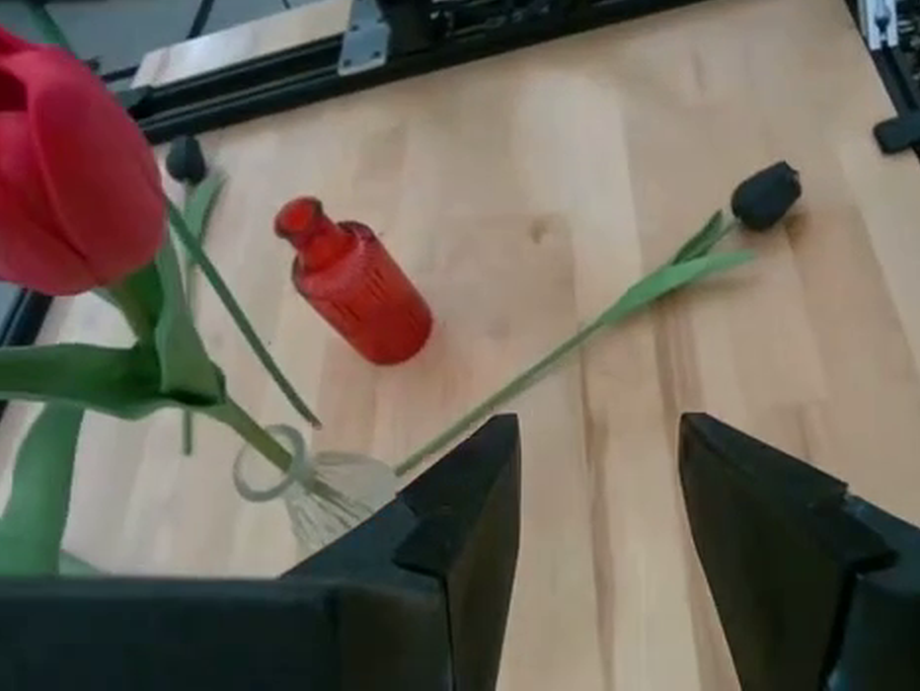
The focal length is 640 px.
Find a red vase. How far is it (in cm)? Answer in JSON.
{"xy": [354, 283], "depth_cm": 38.0}
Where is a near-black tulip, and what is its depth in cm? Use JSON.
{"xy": [766, 194], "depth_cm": 39.7}
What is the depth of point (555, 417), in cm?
39.6
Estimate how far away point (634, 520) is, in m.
0.352
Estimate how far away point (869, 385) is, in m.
0.354
